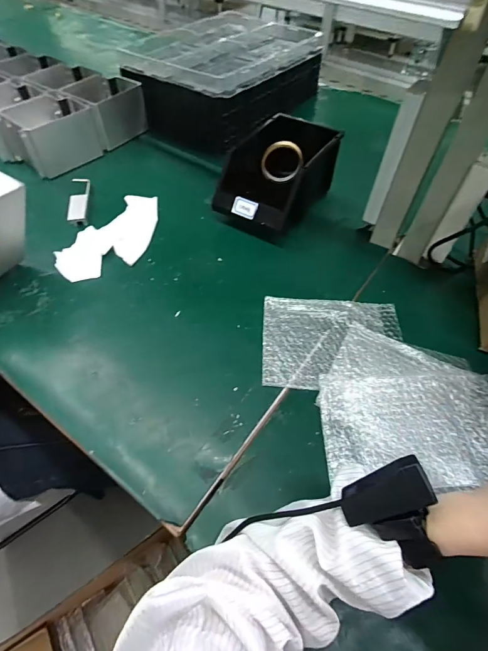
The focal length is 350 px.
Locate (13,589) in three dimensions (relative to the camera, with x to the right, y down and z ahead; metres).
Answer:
(-0.606, 0.695, 0.921)

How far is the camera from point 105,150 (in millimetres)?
854

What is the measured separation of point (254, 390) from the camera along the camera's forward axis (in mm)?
486

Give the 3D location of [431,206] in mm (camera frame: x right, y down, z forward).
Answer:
(301, -192, 563)

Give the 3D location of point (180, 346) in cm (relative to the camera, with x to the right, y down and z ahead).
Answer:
(-9.7, 3.2, 54.1)

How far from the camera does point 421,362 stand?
512 mm

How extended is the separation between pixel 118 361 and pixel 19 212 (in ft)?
0.924

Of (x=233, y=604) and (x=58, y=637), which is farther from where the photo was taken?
(x=58, y=637)

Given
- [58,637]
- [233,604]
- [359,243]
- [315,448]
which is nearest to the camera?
[233,604]

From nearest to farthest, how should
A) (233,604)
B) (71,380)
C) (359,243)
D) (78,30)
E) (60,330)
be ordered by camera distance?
(233,604), (71,380), (60,330), (359,243), (78,30)

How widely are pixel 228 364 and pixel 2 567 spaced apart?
973mm

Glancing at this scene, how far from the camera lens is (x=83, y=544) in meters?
1.034

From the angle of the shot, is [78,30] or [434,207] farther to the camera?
[78,30]

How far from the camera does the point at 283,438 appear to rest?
452mm

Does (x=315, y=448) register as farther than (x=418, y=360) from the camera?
No

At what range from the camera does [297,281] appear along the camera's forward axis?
2.005 ft

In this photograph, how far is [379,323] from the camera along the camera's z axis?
0.559 m

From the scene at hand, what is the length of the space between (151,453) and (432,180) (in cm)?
57.4

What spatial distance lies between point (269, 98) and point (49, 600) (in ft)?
4.778

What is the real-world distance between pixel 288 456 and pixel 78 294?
0.427m

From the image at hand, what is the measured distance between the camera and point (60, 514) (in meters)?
1.034

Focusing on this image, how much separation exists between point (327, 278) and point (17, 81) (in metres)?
0.889

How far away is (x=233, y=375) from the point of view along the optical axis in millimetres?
506
